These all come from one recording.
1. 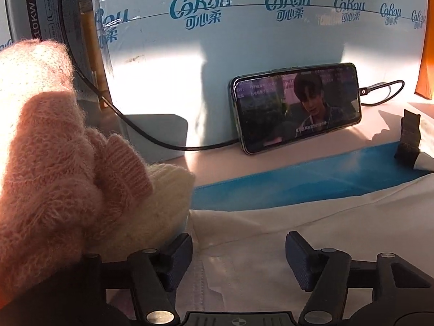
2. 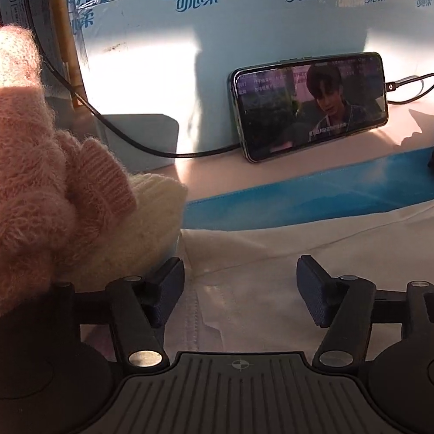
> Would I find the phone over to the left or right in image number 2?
right
